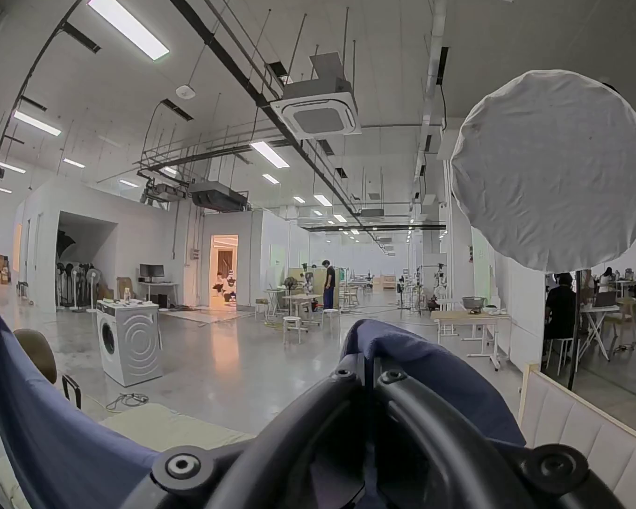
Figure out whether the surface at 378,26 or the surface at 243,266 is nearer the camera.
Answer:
surface at 378,26
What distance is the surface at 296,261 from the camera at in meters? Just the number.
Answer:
8.25
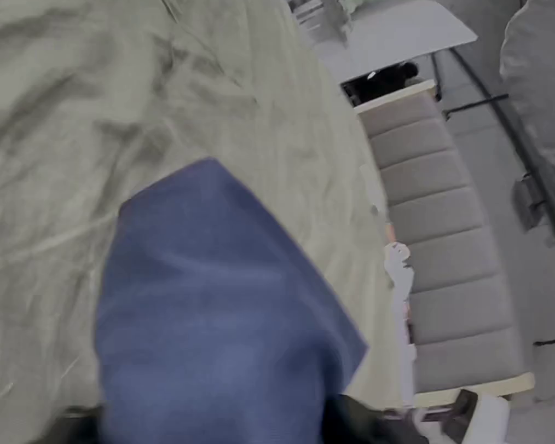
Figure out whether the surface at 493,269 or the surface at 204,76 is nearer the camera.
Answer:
surface at 204,76
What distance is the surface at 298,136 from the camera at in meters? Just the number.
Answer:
0.37
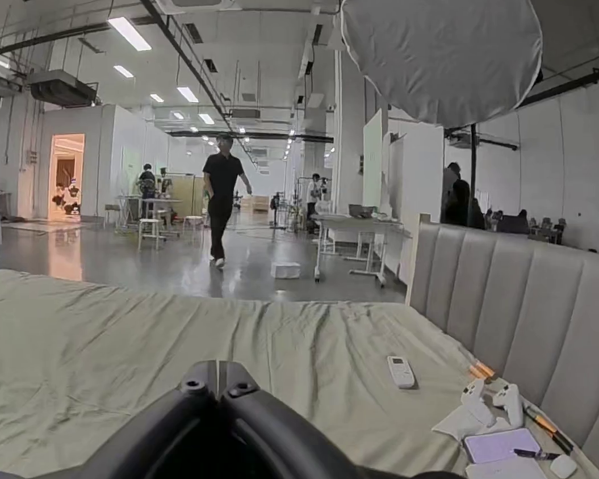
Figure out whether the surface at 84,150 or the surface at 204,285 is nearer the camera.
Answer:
surface at 204,285
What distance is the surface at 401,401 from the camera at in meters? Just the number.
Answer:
0.64
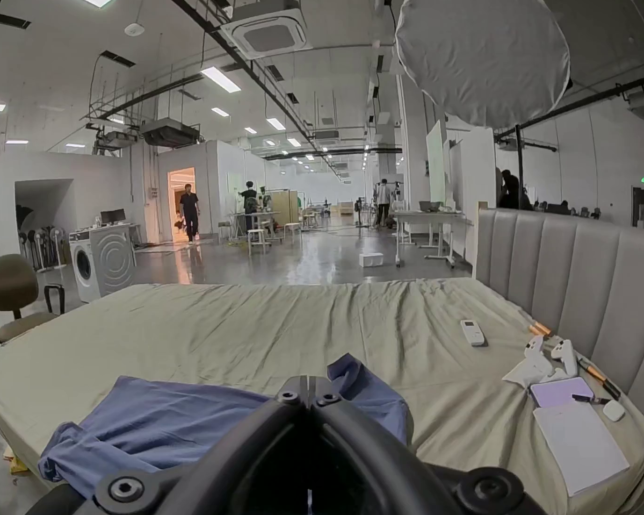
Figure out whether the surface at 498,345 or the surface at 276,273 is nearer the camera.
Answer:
surface at 498,345
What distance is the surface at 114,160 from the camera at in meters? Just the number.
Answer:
6.00
